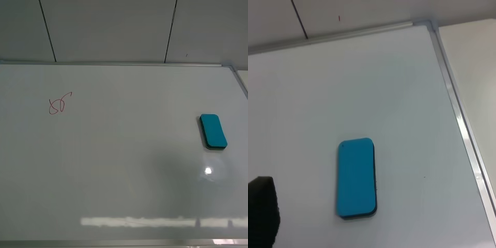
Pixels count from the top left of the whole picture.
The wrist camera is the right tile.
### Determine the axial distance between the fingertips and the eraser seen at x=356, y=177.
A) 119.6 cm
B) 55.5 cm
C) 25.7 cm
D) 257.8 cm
C)

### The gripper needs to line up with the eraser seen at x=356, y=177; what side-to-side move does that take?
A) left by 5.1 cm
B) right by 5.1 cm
A)

